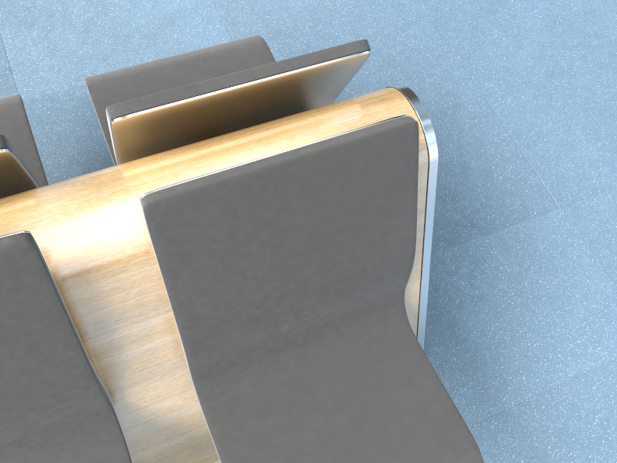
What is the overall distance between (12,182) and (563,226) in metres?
1.62

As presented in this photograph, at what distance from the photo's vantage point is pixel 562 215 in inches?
86.2

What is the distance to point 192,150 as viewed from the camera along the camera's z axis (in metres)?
1.26

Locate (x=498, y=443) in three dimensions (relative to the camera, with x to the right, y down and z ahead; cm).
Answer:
(51, 56, 182)

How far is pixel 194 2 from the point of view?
8.26ft

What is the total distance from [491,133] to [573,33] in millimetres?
633

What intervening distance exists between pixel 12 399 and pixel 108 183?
15.8 inches

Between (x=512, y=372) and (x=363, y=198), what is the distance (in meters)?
0.95

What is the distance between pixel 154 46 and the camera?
240 cm

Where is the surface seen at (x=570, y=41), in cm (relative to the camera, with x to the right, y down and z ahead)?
(99, -72, 258)

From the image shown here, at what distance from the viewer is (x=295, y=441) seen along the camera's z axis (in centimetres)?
140

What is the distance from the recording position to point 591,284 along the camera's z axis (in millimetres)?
2076

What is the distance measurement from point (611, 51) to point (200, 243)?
2.06 metres

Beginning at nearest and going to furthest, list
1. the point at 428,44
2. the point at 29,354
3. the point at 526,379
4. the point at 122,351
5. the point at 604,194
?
the point at 29,354
the point at 122,351
the point at 526,379
the point at 604,194
the point at 428,44

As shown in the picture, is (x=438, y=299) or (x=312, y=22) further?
(x=312, y=22)

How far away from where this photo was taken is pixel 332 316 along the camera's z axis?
4.76ft

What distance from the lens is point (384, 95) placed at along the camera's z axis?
1.36 m

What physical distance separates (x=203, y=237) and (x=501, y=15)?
1925 millimetres

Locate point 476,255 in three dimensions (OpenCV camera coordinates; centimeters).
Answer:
(51, 7, 209)

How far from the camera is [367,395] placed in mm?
1459

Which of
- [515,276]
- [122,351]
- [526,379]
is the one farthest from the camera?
[515,276]

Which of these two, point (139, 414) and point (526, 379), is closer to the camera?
point (139, 414)

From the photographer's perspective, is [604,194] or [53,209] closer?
[53,209]
